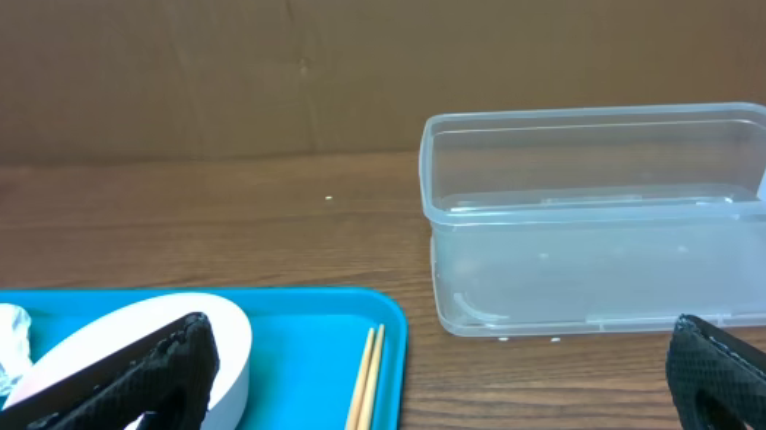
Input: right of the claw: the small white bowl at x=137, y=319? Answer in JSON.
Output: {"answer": false}
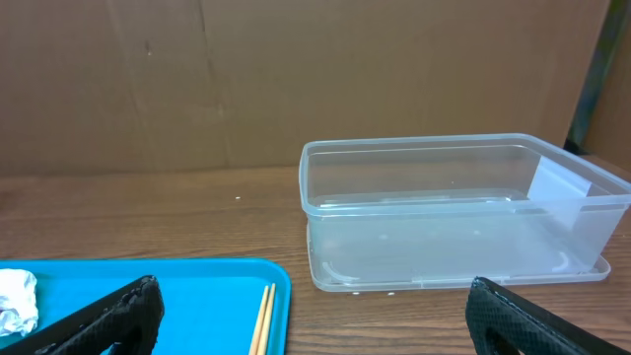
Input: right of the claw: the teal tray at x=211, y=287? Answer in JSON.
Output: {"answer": false}
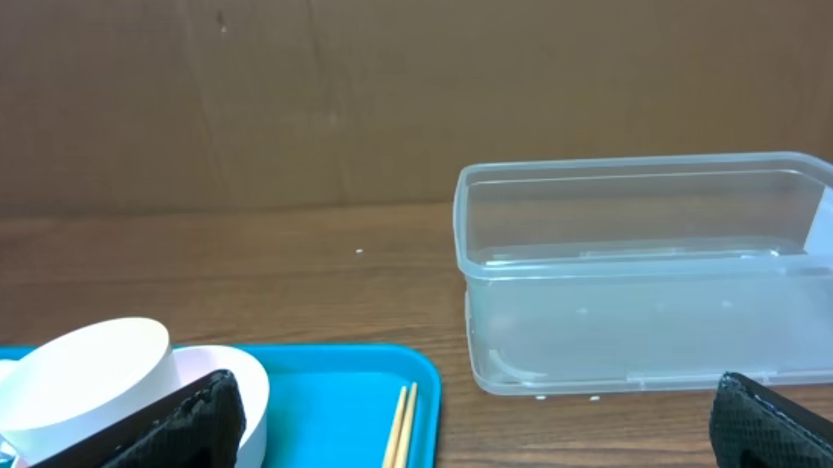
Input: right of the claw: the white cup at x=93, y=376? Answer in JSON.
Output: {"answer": false}
